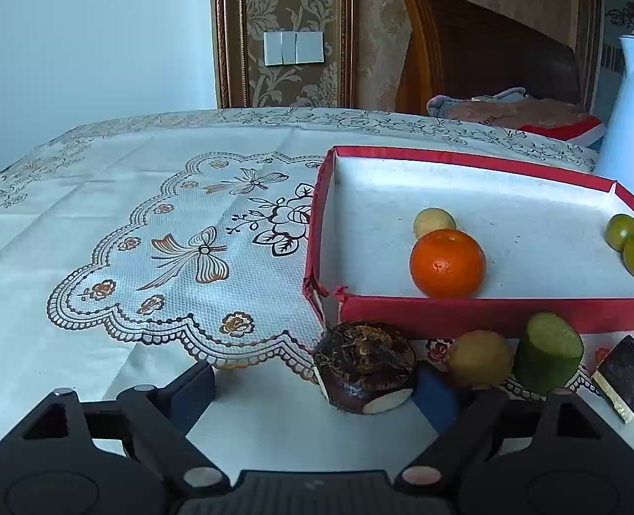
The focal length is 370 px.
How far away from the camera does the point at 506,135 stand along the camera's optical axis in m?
0.54

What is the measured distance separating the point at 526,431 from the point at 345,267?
0.15m

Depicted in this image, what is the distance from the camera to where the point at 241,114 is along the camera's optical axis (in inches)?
22.90

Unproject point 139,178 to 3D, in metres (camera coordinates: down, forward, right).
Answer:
(-0.086, 0.357, -0.187)

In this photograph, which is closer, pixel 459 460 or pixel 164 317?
pixel 459 460

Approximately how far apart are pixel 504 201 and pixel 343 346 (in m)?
0.25

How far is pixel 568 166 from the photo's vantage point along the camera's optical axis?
44.1cm

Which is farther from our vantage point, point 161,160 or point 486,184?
point 161,160

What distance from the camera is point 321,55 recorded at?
92.0cm

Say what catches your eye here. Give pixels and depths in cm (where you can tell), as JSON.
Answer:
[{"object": "wooden chair", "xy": [481, 52], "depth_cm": 119.5}, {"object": "red tray", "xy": [516, 313], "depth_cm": 15.7}, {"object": "small yellow fruit", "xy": [435, 222]}, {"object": "dark brown hairy root", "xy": [367, 368], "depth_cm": 13.5}, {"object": "green cut cylinder", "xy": [548, 353], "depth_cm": 13.7}, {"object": "yellow-green fruit", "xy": [480, 359], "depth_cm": 14.6}]

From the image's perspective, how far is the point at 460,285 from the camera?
0.19 meters

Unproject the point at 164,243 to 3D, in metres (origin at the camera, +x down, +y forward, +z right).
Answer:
(-0.011, 0.255, -0.110)

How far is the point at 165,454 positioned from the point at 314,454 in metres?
0.08

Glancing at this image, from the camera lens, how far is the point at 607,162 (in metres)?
0.35

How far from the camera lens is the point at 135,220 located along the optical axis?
0.927 ft

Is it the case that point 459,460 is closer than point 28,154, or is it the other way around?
point 459,460

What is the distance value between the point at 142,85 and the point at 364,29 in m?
0.69

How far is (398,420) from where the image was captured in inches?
5.64
